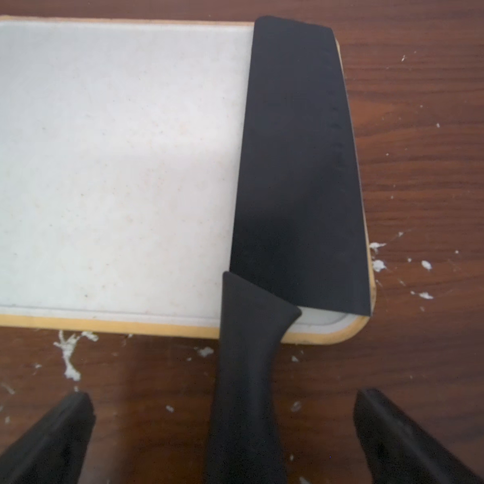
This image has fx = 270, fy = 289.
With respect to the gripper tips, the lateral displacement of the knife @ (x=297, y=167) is 4.7 cm to the right.
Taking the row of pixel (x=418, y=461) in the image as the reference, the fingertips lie above it.
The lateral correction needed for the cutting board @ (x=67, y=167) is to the left.
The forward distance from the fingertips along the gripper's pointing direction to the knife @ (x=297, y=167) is 9.3 cm.
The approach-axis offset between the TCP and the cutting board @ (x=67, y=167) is 9.5 cm.
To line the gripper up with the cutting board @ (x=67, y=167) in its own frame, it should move 8.5 cm to the left and 5.4 cm up.
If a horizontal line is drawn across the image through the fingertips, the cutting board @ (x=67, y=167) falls above it.
